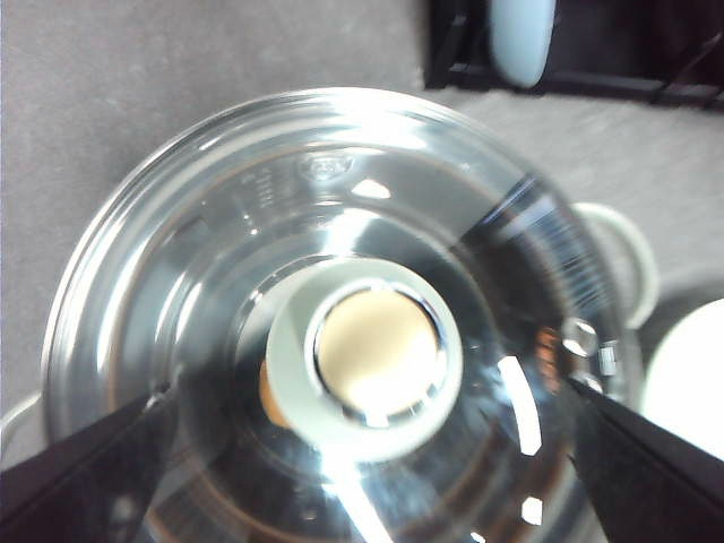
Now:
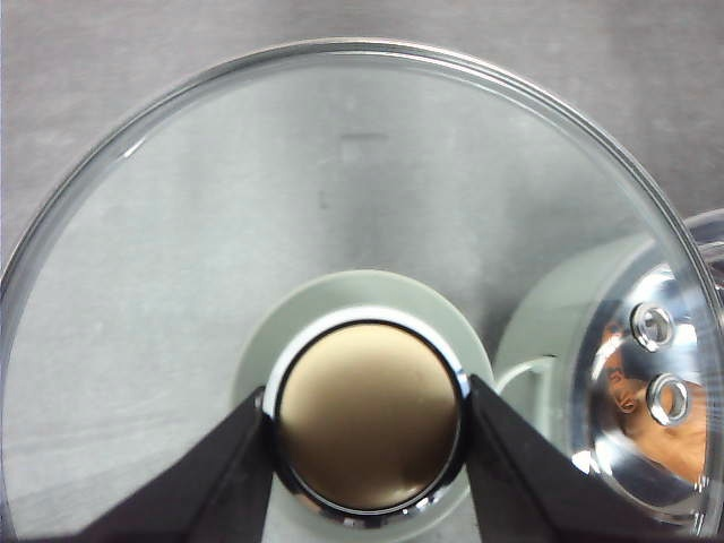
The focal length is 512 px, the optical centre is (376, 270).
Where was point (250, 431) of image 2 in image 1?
on the gripper
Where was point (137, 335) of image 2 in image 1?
out of view
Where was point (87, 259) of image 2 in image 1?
out of view
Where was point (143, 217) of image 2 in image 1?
out of view
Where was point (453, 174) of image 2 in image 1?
[42, 184]
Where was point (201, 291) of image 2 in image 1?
out of view
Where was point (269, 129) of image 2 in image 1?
out of view
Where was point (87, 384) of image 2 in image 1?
out of view
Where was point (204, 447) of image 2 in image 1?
on the gripper
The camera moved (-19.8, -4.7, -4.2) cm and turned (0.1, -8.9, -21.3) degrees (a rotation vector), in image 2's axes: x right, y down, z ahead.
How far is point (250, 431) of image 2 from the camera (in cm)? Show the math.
Same point in image 1: it moves with the camera, so can't triangulate
Depth by eye: about 9.5 cm
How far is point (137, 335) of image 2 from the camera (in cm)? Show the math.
Same point in image 1: out of view, so can't triangulate
Depth by eye: about 38.7 cm
